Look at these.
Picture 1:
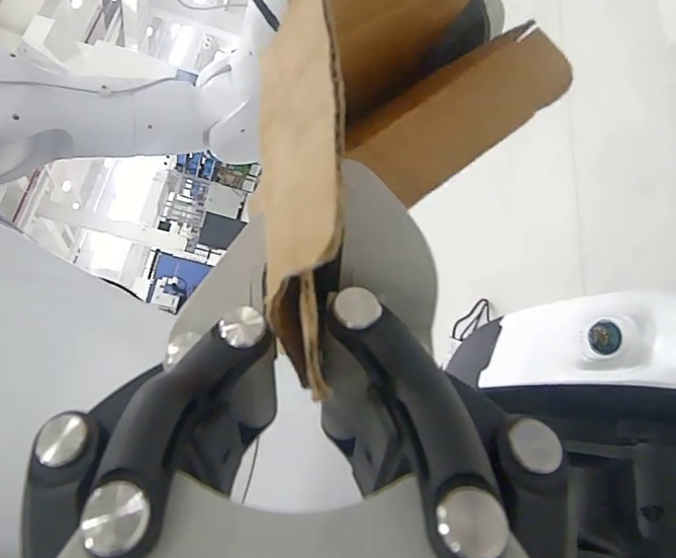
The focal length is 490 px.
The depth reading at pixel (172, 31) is 560.5 cm.
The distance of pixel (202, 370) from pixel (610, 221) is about 141.1 cm.
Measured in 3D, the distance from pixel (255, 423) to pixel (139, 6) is 673.5 cm.
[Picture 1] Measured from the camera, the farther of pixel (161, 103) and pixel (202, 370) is pixel (161, 103).
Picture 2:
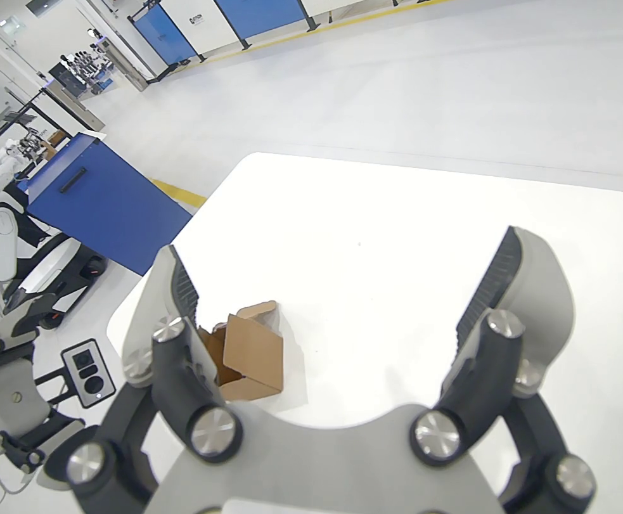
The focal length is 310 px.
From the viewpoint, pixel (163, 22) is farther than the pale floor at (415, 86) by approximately 311.4 cm.
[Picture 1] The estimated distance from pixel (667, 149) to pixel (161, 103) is 120.9 cm.
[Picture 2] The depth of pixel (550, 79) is 138.2 cm.
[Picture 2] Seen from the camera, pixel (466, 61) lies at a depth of 178.6 cm.
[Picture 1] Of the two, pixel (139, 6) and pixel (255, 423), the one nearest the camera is pixel (255, 423).
